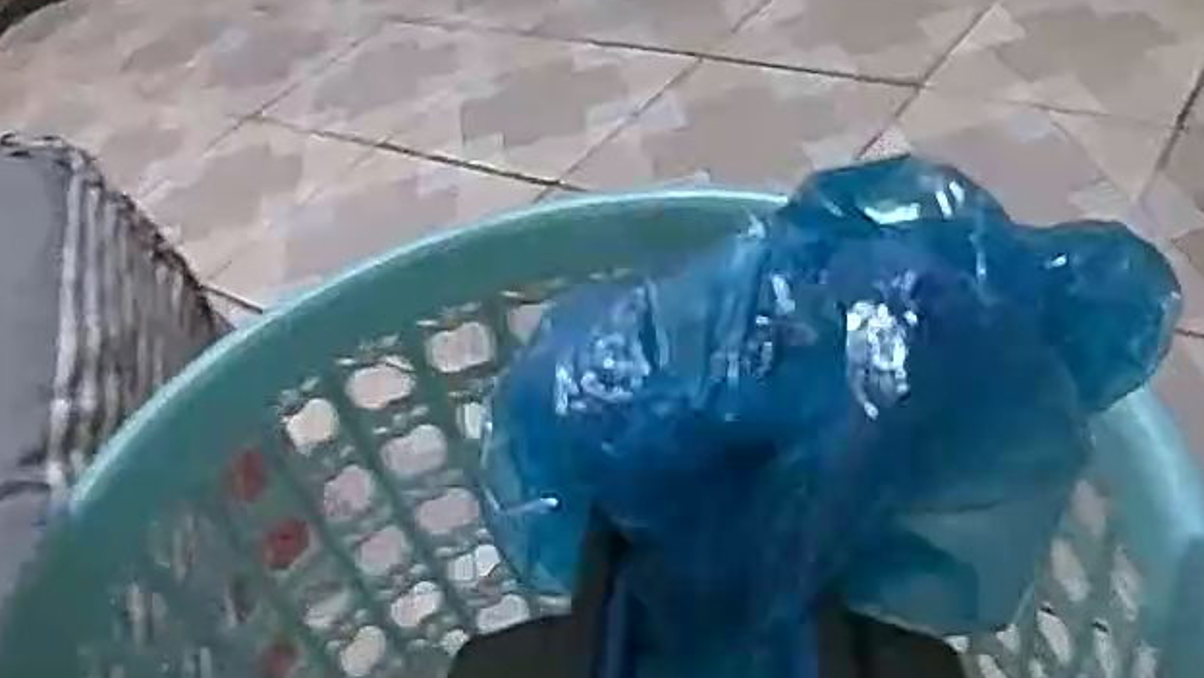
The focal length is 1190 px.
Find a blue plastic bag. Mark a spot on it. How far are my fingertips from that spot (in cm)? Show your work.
Where the fingertips would meet: at (708, 551), depth ~ 12.9 cm
Blue plastic bag: at (861, 398), depth ~ 10.7 cm
Ahead = object depth - fingertip depth = 10.7 - 12.9 = -2.2 cm
Right of the fingertips ~ 1.4 cm
Down from the fingertips ~ -2.1 cm
Total distance = sqrt(ahead**2 + right**2 + down**2) = sqrt((-2.2)**2 + 1.4**2 + (-2.1)**2) = 3.3 cm
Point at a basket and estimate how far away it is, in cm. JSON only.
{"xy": [261, 580], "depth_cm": 28.9}
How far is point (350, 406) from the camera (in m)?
0.303
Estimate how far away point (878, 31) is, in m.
1.476
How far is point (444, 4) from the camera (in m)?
1.852
